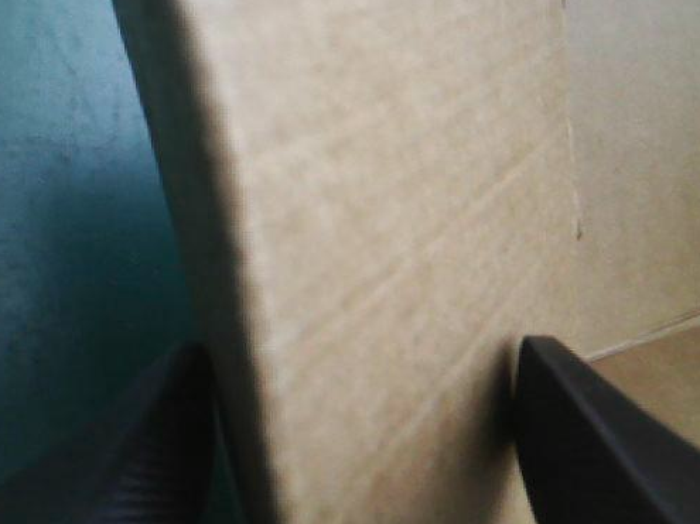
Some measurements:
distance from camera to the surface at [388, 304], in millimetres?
97 millimetres
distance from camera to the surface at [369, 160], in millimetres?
91 millimetres
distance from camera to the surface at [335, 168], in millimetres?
85 millimetres
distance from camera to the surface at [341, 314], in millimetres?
87 millimetres
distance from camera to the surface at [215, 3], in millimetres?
68 millimetres
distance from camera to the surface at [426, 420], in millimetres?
107 millimetres
